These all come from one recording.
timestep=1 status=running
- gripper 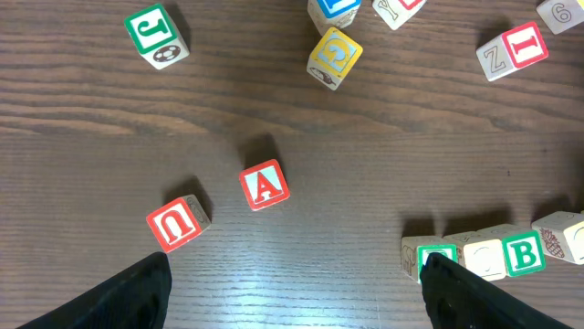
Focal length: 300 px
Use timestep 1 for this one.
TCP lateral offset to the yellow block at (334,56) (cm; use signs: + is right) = 3.0
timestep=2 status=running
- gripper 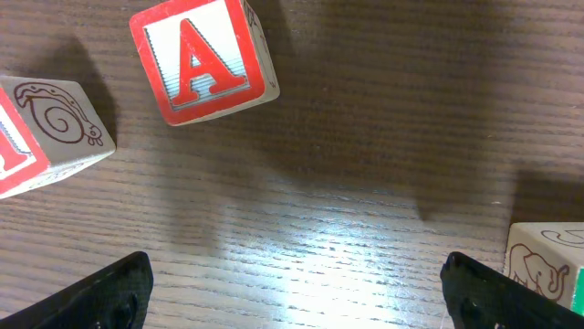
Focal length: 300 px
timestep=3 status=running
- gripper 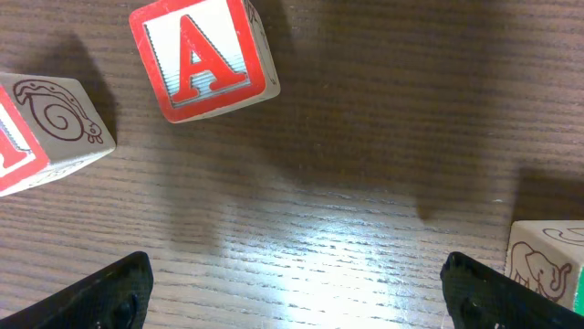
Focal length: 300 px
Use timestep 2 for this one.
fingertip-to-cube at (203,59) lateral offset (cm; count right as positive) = -2.3
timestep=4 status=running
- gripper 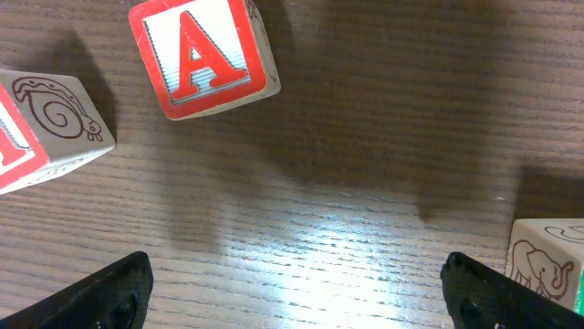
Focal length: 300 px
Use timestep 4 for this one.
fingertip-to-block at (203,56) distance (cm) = 6.8
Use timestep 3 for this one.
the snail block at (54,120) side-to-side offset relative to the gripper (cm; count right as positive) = -7.5
